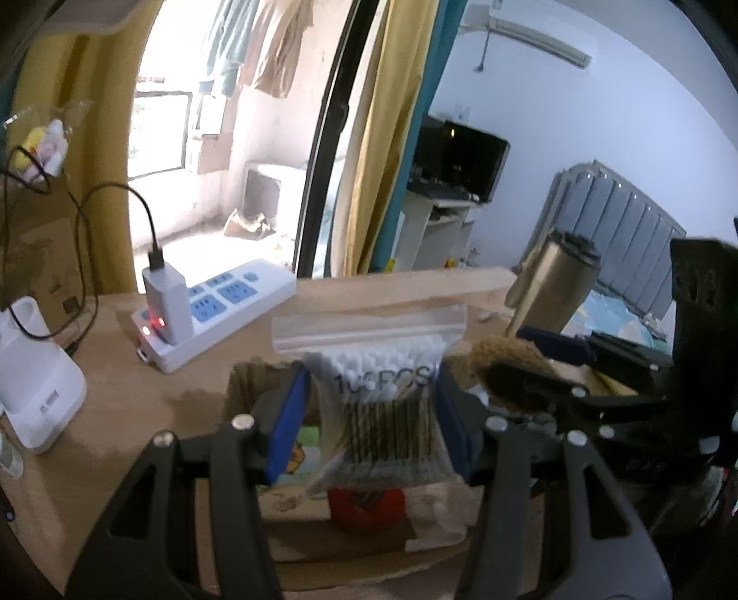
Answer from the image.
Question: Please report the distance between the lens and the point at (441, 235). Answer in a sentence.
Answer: The estimated depth of the point at (441, 235) from the camera is 1507 millimeters.

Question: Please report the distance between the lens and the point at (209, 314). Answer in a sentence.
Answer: The estimated depth of the point at (209, 314) from the camera is 237 millimeters.

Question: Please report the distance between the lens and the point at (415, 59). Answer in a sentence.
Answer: The estimated depth of the point at (415, 59) from the camera is 671 millimeters.

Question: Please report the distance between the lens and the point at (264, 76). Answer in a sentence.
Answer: The estimated depth of the point at (264, 76) from the camera is 1058 millimeters.

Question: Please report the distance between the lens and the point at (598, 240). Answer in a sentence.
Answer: The estimated depth of the point at (598, 240) from the camera is 1533 millimeters.

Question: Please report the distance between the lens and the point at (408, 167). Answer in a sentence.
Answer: The estimated depth of the point at (408, 167) from the camera is 993 millimeters.

